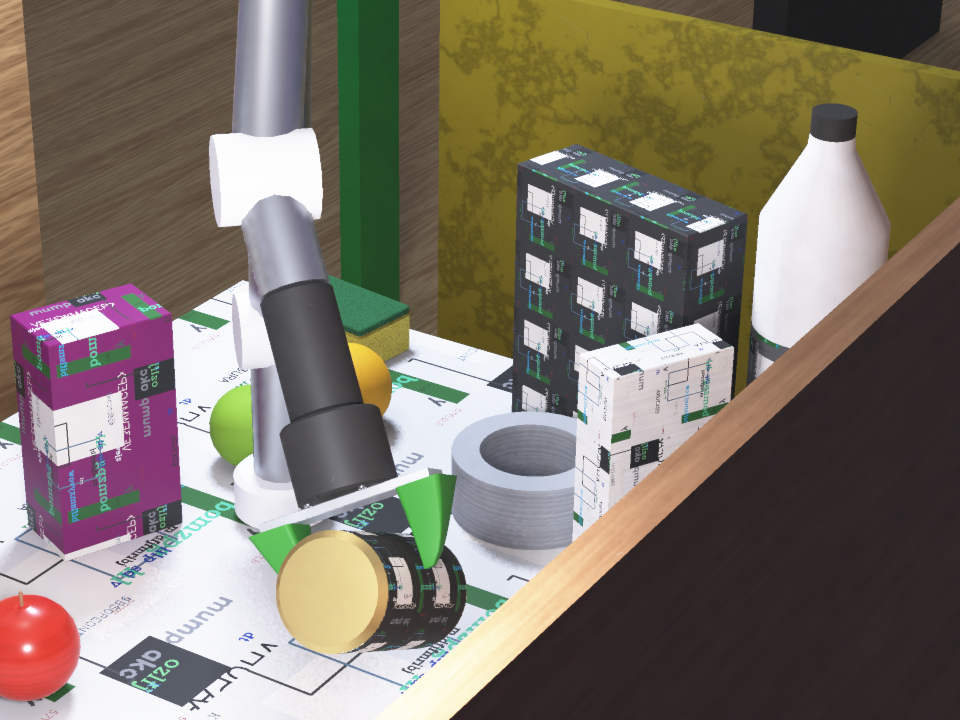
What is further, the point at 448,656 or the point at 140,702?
the point at 140,702

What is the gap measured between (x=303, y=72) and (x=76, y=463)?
0.365m

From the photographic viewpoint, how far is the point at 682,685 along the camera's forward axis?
0.901m

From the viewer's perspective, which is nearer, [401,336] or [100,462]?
[100,462]

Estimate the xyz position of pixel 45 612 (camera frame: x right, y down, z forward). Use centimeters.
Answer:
(-26.9, 15.6, 141.7)

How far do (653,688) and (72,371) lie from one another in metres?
0.740

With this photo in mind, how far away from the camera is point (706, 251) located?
157.7 centimetres

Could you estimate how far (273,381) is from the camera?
157.6 centimetres

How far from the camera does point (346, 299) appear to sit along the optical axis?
1868mm

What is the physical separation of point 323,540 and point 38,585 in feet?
1.316

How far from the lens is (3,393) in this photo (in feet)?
7.003

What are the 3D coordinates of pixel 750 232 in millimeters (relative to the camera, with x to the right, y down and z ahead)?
(248, -117, 2095)

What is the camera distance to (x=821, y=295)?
4.989 feet

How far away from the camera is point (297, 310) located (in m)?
1.284

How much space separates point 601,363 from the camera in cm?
145.8

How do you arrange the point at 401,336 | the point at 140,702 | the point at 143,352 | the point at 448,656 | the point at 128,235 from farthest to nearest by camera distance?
the point at 128,235 → the point at 401,336 → the point at 143,352 → the point at 140,702 → the point at 448,656

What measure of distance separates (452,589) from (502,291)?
1.001 m

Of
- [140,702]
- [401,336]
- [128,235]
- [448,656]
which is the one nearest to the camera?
[448,656]

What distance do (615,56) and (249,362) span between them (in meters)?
0.670

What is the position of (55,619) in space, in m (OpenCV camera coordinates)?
(-0.263, 0.161, 1.417)

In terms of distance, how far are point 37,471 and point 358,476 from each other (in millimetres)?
400

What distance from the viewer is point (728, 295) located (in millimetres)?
1611
